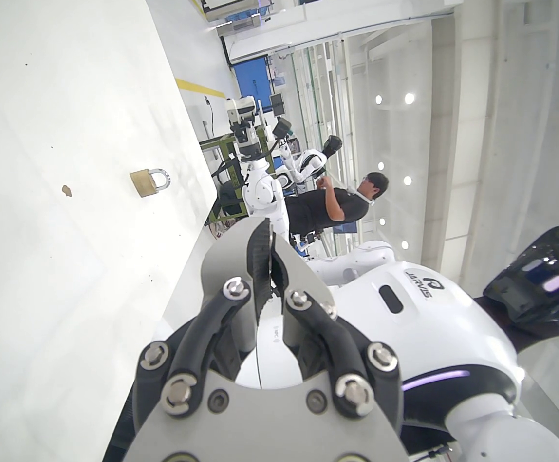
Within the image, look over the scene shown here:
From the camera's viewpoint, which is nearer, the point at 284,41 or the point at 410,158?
the point at 284,41

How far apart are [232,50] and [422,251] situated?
5.493 m

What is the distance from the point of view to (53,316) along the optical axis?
0.214m

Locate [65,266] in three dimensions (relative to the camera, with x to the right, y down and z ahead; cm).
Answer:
(-23.9, 3.9, 24.2)

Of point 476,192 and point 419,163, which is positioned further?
point 419,163

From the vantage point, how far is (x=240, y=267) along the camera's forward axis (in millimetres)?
99

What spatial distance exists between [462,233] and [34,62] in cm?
486.4

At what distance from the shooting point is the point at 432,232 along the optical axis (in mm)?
4453

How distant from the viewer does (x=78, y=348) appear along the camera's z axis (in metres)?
0.232

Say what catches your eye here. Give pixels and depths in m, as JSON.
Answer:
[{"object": "lock", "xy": [145, 183], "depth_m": 0.401}]

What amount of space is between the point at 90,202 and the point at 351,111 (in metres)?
5.967

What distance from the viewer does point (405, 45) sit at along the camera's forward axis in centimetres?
387.7

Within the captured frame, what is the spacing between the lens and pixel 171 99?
2.058ft

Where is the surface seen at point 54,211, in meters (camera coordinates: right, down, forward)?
(-0.253, -0.022, 0.243)

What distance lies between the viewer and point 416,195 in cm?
462.6

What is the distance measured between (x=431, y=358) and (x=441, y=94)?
4.447m

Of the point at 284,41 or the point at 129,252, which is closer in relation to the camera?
the point at 129,252

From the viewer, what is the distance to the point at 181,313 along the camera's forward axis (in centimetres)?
155.2
